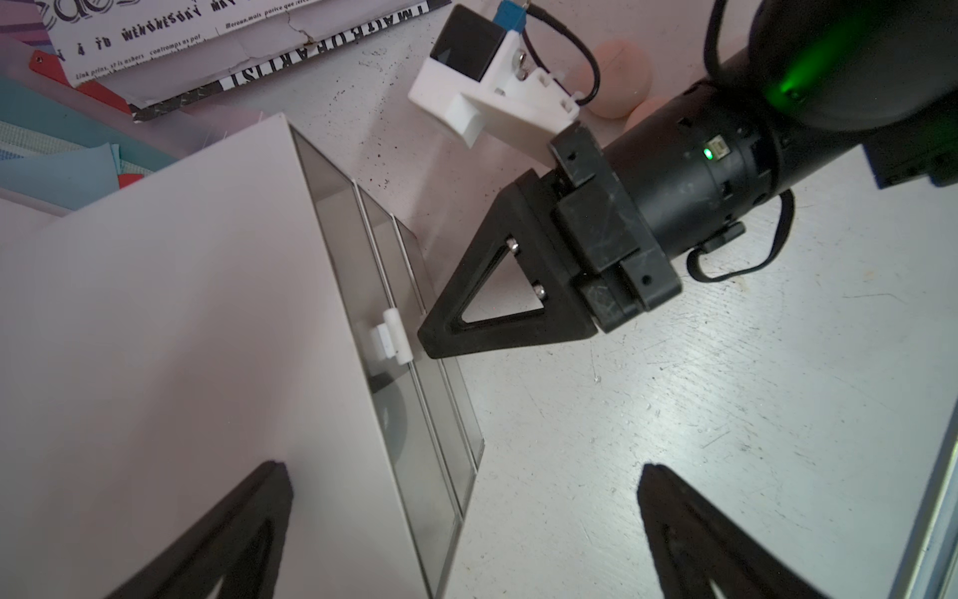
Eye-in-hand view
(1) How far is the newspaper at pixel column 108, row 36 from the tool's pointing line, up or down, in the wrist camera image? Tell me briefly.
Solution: Jog 12.7cm up.
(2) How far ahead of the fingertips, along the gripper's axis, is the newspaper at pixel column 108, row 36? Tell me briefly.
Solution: 18.6cm more.
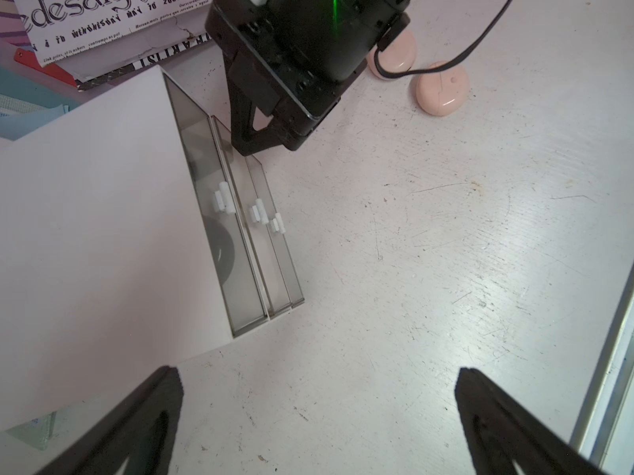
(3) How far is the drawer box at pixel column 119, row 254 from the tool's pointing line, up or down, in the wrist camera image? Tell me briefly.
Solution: Jog 1.1cm up.
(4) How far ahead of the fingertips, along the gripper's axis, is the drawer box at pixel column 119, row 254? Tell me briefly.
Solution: 6.5cm more.
